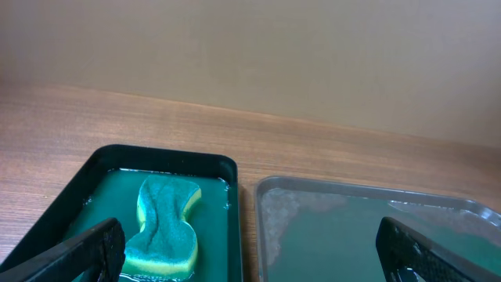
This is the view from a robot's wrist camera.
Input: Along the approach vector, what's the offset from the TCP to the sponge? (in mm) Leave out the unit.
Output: 98
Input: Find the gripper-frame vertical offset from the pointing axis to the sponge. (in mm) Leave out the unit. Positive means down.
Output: 121
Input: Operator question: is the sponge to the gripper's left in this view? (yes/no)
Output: yes
